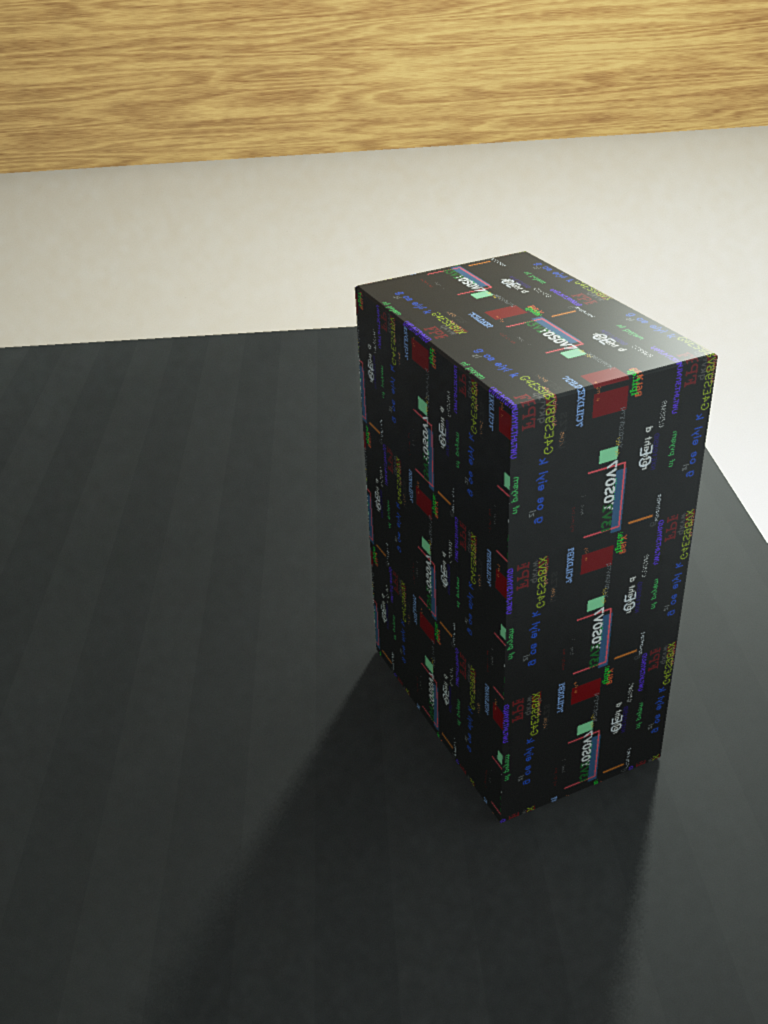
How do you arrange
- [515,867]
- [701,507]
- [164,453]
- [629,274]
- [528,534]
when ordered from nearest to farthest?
[528,534], [515,867], [701,507], [164,453], [629,274]

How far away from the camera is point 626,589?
324mm

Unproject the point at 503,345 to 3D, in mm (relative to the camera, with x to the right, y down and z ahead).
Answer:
(35, -48, 302)

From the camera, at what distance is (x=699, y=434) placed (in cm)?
30.4

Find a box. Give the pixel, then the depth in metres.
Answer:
[529,516], 0.291 metres

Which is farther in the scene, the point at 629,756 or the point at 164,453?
the point at 164,453

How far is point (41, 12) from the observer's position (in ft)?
10.757

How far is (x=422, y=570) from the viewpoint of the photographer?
0.360m

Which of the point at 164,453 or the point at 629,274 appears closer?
the point at 164,453

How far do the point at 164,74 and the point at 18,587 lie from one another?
3315 millimetres

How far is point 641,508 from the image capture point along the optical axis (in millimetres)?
309

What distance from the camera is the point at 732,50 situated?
3497mm

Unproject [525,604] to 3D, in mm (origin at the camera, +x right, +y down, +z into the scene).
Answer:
(42, 27, 308)

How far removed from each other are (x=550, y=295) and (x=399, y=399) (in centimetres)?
5.9

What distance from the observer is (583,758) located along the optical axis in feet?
1.174

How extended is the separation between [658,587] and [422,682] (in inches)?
4.08

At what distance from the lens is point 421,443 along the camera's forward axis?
0.331 m

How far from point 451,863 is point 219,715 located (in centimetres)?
11.4
